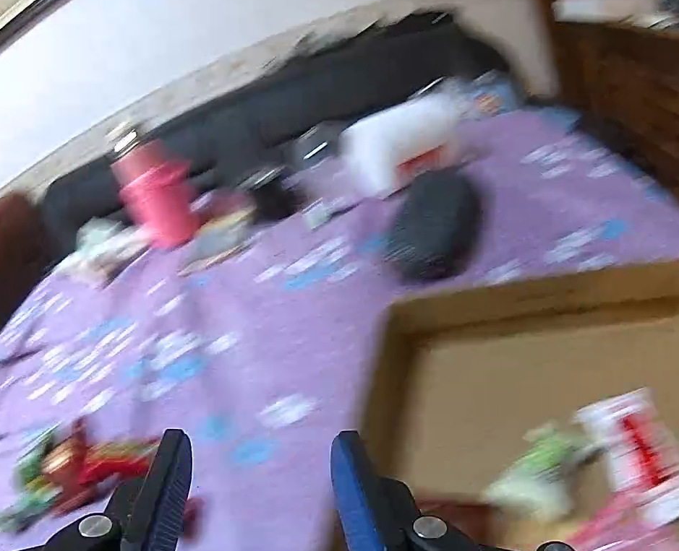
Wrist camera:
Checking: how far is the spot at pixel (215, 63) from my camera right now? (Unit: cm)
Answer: 151.5 cm
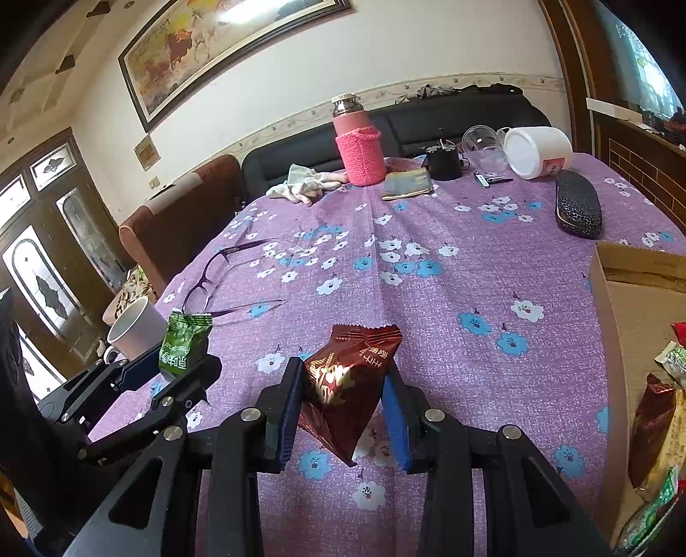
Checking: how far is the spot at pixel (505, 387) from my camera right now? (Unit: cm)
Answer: 13.5 cm
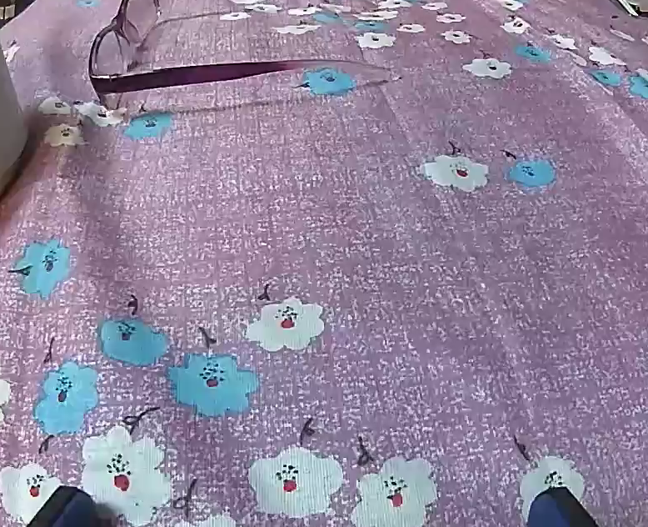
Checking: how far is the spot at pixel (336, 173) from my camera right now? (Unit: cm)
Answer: 18.9 cm
